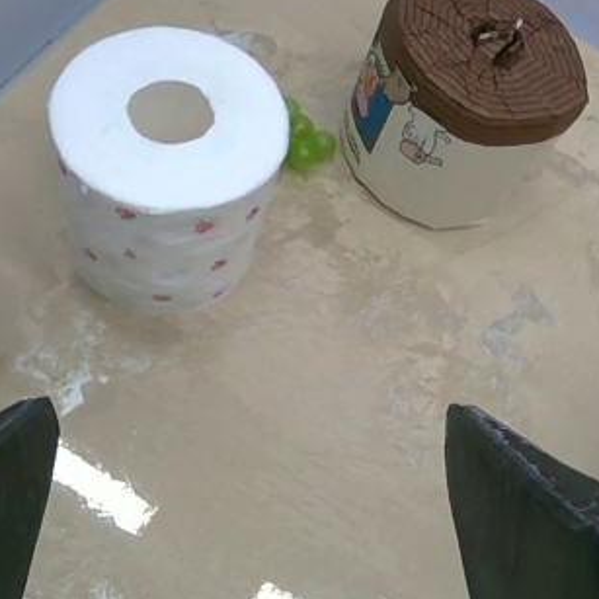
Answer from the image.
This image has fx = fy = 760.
How long is the white roll at pixel [166, 217]? Answer in cm. Format: JSON
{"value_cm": 14.7}
how wide would u say the white roll at pixel [166, 217] is
Answer in cm. Format: JSON
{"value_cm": 10.0}
How far are the brown-topped roll at pixel [492, 65] and the white roll at pixel [166, 217] from each other? Answer in cm. Format: JSON
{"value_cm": 20.1}
The brown-topped roll at pixel [492, 65] or the white roll at pixel [166, 217], which one's closer? Format: JSON
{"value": "white roll"}
